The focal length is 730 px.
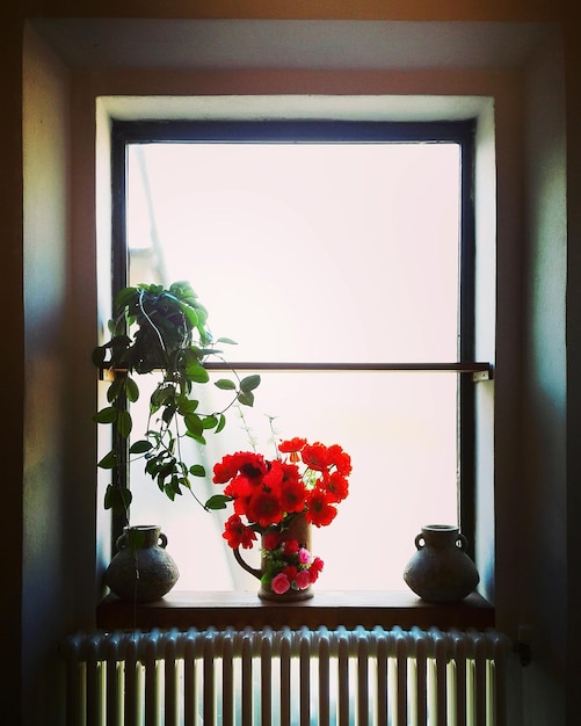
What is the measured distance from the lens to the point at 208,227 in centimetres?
213

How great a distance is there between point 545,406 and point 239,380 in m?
0.77

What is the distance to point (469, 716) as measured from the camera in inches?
72.7

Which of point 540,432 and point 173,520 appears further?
point 173,520

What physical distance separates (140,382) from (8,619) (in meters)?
0.74

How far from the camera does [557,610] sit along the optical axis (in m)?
1.67

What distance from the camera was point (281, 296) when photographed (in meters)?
2.12

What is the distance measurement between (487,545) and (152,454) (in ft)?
3.02

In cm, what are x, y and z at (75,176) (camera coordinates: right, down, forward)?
(-57, -49, 195)

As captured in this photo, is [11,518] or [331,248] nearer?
[11,518]

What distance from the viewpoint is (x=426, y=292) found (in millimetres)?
2131

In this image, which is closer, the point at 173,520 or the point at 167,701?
the point at 167,701

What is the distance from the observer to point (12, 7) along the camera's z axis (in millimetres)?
1650

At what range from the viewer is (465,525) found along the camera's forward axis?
6.85ft

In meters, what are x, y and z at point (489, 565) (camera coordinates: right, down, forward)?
(0.53, 0.54, 1.94)

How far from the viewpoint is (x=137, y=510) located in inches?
83.0

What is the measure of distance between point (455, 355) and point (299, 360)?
17.7 inches

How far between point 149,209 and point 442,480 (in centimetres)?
116

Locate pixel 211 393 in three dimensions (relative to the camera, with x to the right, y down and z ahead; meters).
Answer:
(-0.23, 0.09, 2.12)

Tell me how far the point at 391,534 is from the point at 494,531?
32 cm

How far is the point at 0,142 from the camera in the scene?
1631 millimetres
